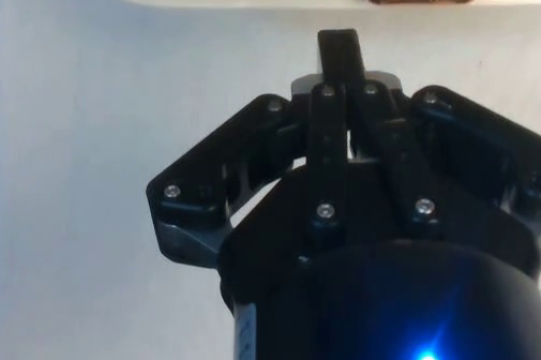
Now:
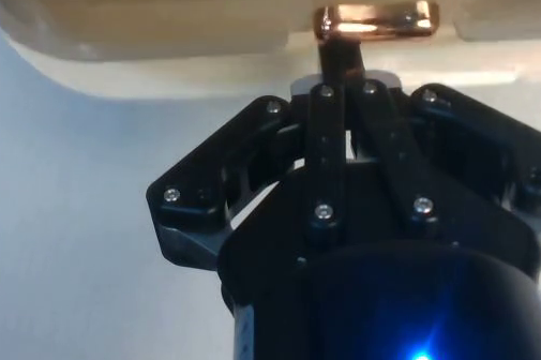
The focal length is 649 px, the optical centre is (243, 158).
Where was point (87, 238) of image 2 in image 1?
[101, 133]
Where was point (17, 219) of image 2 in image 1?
[27, 110]
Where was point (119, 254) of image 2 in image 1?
[135, 151]
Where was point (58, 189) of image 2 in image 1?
[69, 79]
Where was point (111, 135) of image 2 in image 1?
[127, 22]
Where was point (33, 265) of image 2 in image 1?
[45, 158]
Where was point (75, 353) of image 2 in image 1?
[90, 248]
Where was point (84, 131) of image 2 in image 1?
[97, 16]
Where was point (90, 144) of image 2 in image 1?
[104, 31]
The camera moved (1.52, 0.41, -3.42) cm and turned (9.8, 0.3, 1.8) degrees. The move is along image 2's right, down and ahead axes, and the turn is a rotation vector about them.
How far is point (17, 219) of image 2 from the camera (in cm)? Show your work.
Same point in image 1: (27, 110)
Lens distortion: small
With the camera's turn undone = (27, 110) rotated by (-9.8, -0.3, -1.8) degrees = (23, 228)
Disparity in y = 228 − 219 = 9 px, too small to triangulate
Estimated depth ≈ 50.9 cm
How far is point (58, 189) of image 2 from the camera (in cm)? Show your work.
Same point in image 1: (69, 79)
Lens distortion: small
With the camera's turn undone = (69, 79) rotated by (-9.8, -0.3, -1.8) degrees = (66, 196)
Disparity in x = 66 − 58 = 8 px, too small to triangulate
Estimated depth ≈ 50.2 cm
